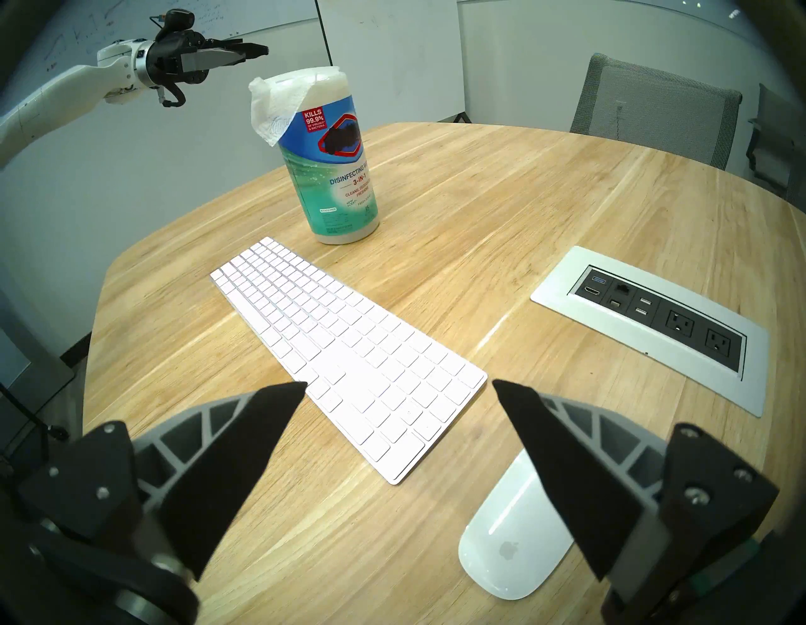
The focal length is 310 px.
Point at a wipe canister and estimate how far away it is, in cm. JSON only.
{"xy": [303, 111], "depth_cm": 32.1}
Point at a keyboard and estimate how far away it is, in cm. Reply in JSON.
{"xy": [387, 385], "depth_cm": 26.3}
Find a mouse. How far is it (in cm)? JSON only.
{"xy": [516, 539], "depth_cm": 16.2}
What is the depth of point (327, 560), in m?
0.179
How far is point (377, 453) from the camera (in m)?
0.224
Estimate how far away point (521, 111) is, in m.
2.273
